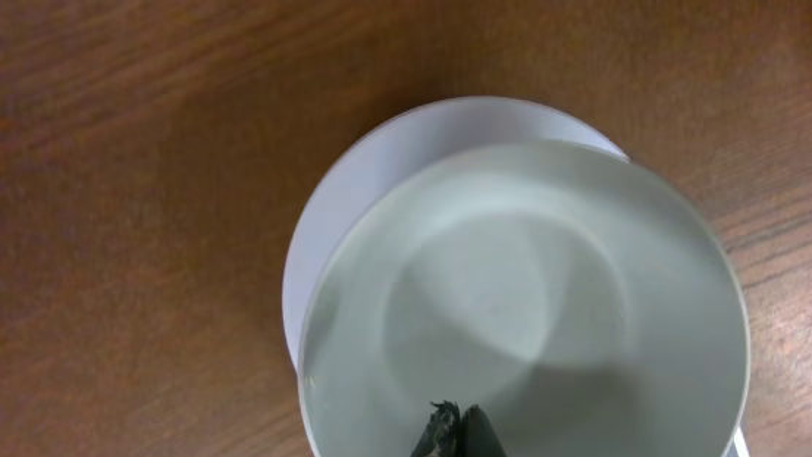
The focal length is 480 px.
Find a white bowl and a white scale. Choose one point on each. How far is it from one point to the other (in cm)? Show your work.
White bowl: at (529, 294), depth ≈ 17.0 cm
White scale: at (454, 125), depth ≈ 16.3 cm
Offset in the image plane ≈ 6.4 cm
Depth offset = 17.0 - 16.3 = 0.7 cm
Total distance = √(offset in the image plane² + depth offset²) = √(6.4² + 0.7²) = 6.4 cm
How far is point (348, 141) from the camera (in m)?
0.20
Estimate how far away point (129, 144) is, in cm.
19.1
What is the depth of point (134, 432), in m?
0.20
